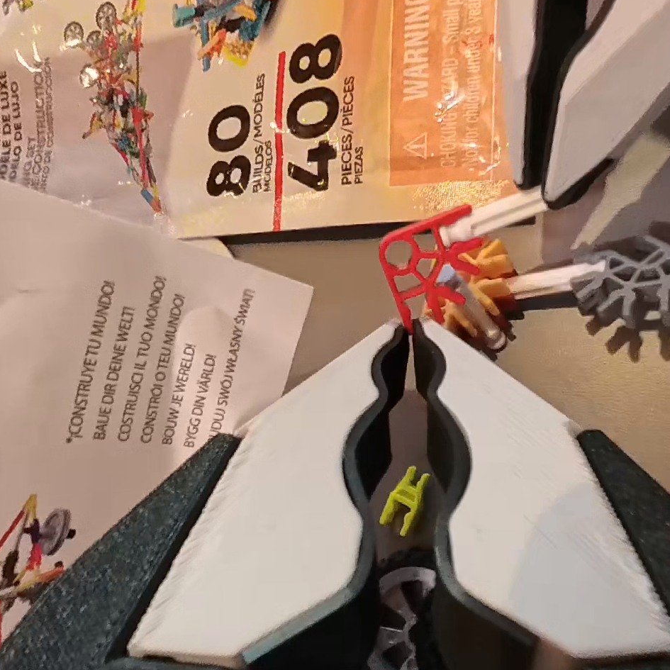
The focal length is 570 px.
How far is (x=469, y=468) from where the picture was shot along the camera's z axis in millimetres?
85

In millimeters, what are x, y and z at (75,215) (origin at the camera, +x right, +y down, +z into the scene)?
(-37, -16, 93)

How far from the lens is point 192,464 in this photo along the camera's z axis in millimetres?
92

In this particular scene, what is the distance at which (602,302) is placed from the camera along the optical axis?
0.488ft

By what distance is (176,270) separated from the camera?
101 millimetres

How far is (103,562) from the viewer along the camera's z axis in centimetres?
7.6

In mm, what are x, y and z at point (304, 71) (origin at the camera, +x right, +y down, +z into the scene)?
(-7, -84, 199)

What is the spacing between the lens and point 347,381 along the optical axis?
0.11m

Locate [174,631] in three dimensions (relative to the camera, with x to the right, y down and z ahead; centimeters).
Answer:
(-1.8, 3.5, 6.6)

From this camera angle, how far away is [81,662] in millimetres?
64

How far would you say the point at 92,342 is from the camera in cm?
9.5

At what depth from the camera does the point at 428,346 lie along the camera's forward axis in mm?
119
